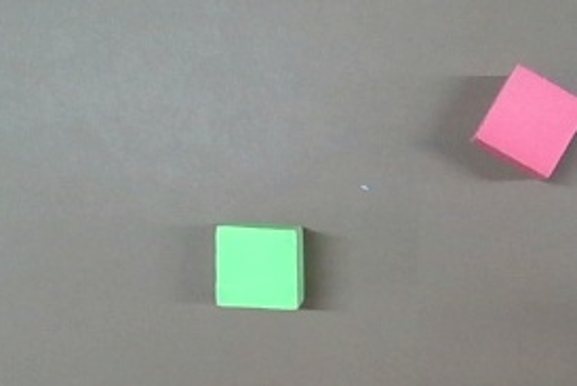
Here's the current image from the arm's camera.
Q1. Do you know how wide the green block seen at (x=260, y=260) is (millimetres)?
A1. 62 millimeters

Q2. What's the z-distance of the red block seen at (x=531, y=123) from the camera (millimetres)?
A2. 583 millimeters

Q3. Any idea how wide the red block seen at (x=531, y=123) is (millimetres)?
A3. 59 millimeters

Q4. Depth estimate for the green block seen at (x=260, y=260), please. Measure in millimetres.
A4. 599 millimeters

